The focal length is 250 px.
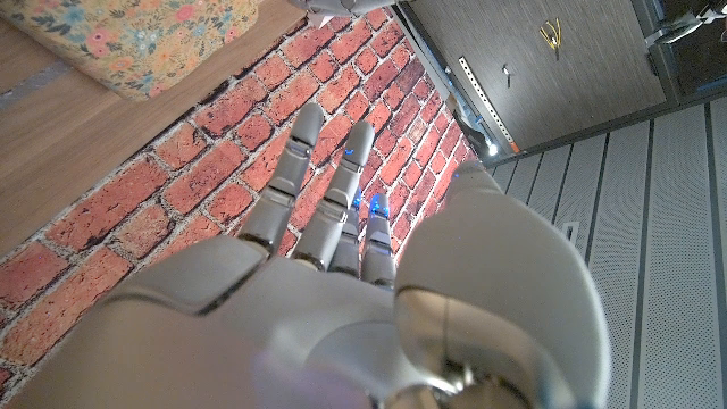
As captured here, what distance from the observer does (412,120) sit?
916mm

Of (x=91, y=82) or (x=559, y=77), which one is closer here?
(x=91, y=82)

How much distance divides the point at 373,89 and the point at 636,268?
1373mm

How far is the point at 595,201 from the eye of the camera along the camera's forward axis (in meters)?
1.487

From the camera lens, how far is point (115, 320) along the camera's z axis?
0.050 meters

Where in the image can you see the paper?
[138,40]

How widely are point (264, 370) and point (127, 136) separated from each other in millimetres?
572

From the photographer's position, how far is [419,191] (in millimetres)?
894

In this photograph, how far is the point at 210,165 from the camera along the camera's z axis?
1.820 feet

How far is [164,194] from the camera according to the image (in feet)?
1.663

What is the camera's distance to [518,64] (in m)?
1.757

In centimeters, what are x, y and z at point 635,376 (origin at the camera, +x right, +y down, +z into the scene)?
(98.4, 55.6, 93.2)

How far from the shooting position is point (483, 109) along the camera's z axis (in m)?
2.118

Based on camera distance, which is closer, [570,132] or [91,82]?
[91,82]

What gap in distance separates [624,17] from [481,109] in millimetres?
895

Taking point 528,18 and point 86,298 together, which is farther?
point 528,18

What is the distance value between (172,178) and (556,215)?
1950 millimetres

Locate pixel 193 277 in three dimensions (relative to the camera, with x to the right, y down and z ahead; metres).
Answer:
(-0.042, 0.014, 0.061)
